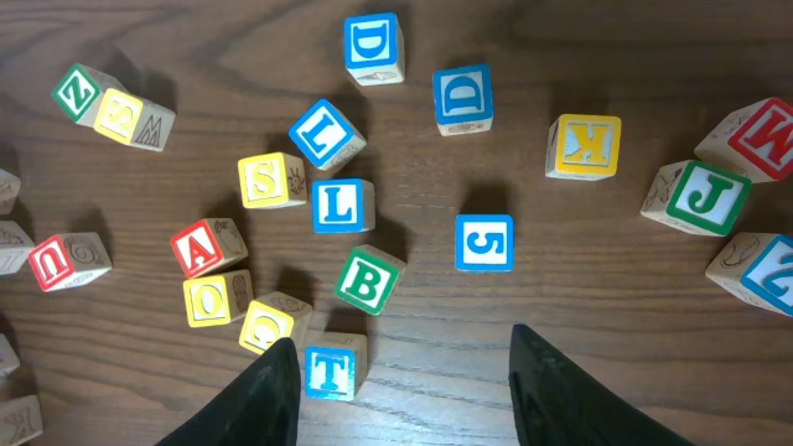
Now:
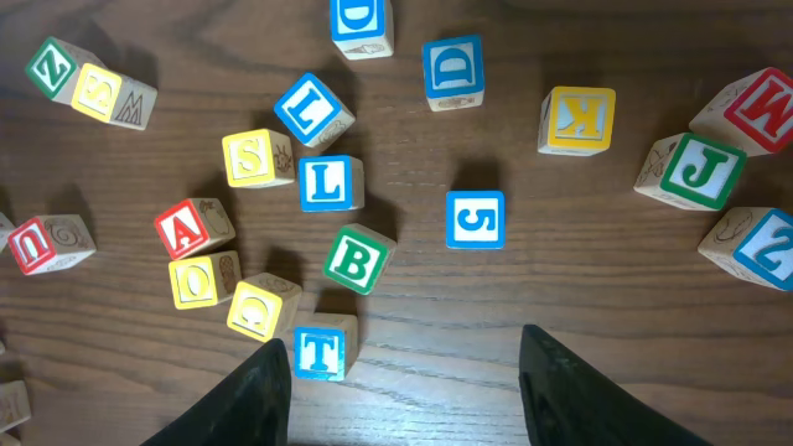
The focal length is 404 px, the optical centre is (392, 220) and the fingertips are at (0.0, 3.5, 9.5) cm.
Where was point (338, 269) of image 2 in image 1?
[349, 290]
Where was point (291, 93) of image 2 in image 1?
[306, 118]
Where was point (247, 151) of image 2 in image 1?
[261, 173]
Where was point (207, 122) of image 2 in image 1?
[223, 144]
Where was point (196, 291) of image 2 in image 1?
[209, 310]
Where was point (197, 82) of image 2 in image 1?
[214, 105]
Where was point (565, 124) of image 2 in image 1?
[572, 150]
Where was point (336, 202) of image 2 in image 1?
[348, 224]
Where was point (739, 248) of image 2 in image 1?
[746, 273]
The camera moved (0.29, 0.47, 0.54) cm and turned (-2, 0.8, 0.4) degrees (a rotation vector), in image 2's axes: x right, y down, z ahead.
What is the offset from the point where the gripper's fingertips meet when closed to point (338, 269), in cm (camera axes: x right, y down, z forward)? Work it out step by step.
Same point in image 1: (349, 290)
Lens distortion: small
With the camera's turn undone = (349, 290) rotated by (2, -0.8, -0.4) degrees = (344, 276)
Shift in y = 276 - 269 = 7 px, too small to triangulate
Depth by eye ≈ 22.5 cm
Right of the camera = (x - centre x) * depth / focal length = (338 - 392) * 22.5 / 404 = -3.0 cm
Down from the camera = (y - centre y) * depth / focal length = (269 - 220) * 22.5 / 404 = 2.7 cm
Offset = (right, down, depth) - fingertips = (-3.0, 2.7, 22.5) - (0.0, 3.5, 9.5) = (-3.0, -0.8, 13.0) cm
Between the fingers? no
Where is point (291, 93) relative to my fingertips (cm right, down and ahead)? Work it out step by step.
Same point in image 1: (306, 118)
Lens distortion: small, but the shift is too small to rely on once the turn is undone
Depth by eye ≈ 22.6 cm
Right of the camera = (x - centre x) * depth / focal length = (291 - 392) * 22.6 / 404 = -5.7 cm
Down from the camera = (y - centre y) * depth / focal length = (93 - 220) * 22.6 / 404 = -7.1 cm
Offset = (right, down, depth) - fingertips = (-5.7, -7.1, 22.6) - (0.0, 3.5, 9.5) = (-5.7, -10.6, 13.1) cm
Between the fingers? no
